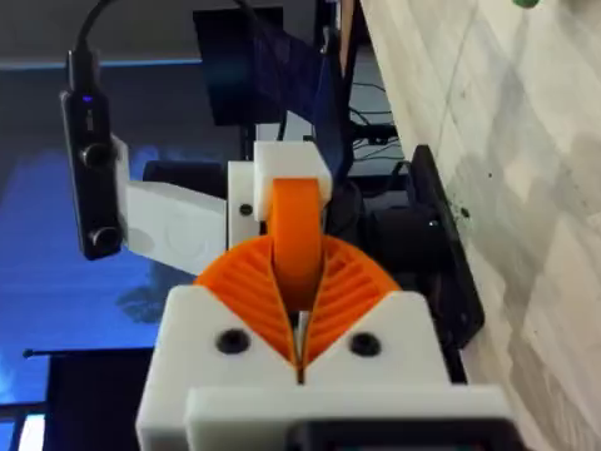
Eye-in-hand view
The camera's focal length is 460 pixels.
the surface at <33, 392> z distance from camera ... 2.282 m
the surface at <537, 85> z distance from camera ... 0.287 m
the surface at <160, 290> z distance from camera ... 2.565 m
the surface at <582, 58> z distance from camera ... 0.245 m
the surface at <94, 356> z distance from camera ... 1.470 m
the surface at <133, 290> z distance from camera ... 2.549 m
